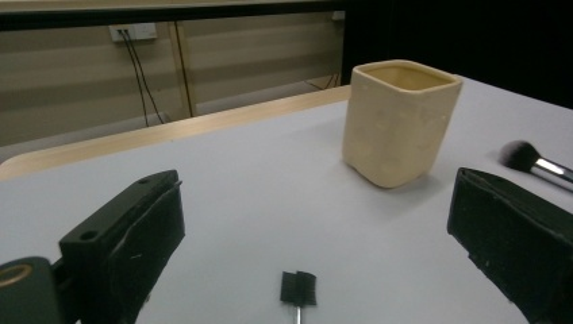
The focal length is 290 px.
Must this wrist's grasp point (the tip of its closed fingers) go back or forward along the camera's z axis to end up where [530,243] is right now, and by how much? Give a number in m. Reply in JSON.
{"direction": "back", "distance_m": 0.048}

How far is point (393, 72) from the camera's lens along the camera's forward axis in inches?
12.38

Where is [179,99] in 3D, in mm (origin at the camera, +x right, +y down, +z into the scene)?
(-535, -314, 1451)

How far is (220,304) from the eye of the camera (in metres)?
0.199

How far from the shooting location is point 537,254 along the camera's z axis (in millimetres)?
64

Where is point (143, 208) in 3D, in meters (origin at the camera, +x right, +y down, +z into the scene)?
(-0.035, 0.011, 0.072)

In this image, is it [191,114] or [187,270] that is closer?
[187,270]

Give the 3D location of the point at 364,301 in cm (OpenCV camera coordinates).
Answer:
(5.4, 9.7, 20.3)

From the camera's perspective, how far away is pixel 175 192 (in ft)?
0.278

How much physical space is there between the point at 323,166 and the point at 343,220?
0.276 ft

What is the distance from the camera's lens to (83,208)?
27.1cm

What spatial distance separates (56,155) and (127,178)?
15.4 centimetres

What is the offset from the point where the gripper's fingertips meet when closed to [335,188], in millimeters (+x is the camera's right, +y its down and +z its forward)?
(41, 19, 191)

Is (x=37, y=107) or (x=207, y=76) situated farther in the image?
(x=207, y=76)

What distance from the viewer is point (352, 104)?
295 millimetres

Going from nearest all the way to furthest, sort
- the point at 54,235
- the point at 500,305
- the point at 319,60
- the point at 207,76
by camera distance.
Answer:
the point at 500,305, the point at 54,235, the point at 207,76, the point at 319,60

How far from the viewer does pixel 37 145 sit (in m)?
1.193

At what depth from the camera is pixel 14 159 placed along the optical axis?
1.238 ft

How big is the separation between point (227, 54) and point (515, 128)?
1334 mm

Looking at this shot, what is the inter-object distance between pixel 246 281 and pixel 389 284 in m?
0.105

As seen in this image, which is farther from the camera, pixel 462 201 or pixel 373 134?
pixel 373 134

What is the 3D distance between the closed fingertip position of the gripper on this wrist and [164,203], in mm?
55

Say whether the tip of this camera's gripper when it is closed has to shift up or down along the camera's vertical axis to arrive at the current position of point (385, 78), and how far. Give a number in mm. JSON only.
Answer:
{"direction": "up", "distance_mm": 98}

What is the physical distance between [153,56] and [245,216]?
1.275 metres

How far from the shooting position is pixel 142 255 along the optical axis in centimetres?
7.0

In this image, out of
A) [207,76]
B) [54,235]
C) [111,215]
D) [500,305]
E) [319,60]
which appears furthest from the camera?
[319,60]

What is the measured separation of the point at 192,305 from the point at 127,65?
4.332 feet
